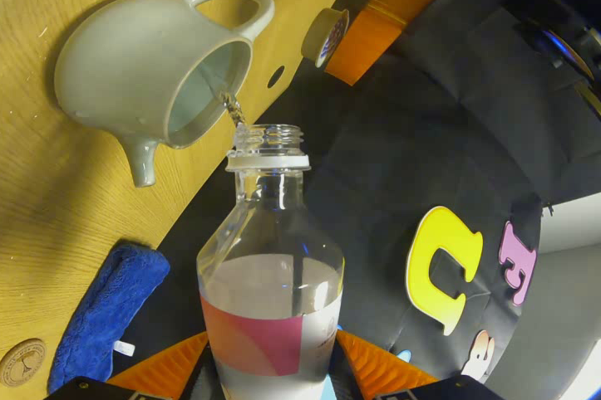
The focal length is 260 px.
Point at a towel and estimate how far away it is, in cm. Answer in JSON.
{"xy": [133, 270], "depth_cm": 30.1}
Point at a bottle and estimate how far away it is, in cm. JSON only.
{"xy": [270, 258], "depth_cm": 8.2}
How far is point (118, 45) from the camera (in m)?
0.060
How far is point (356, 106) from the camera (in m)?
0.518
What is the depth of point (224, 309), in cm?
8.2
